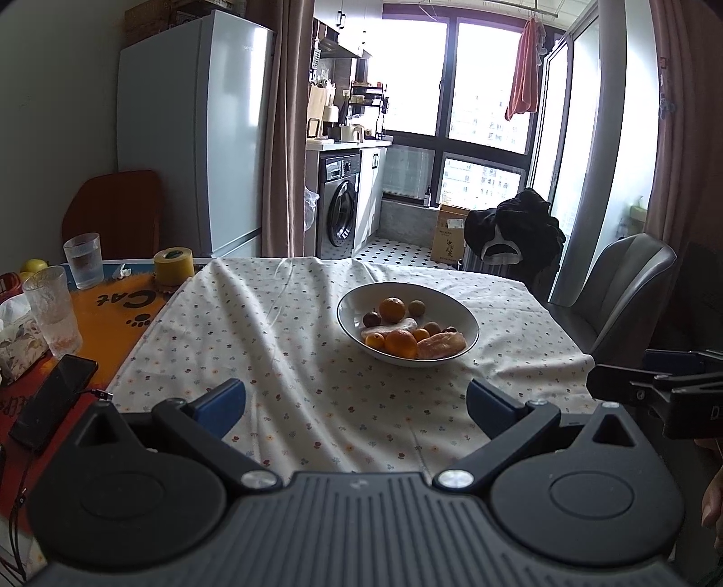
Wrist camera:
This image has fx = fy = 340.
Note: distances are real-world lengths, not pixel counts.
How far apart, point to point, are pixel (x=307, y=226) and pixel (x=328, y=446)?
60.8 inches

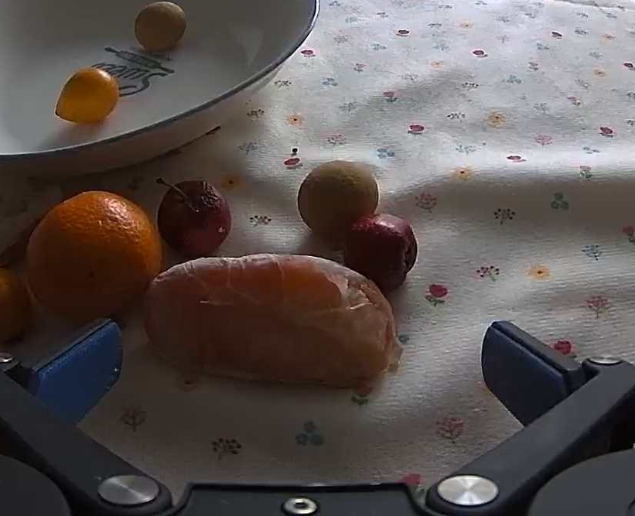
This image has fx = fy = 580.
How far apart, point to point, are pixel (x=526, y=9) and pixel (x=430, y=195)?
7.0 inches

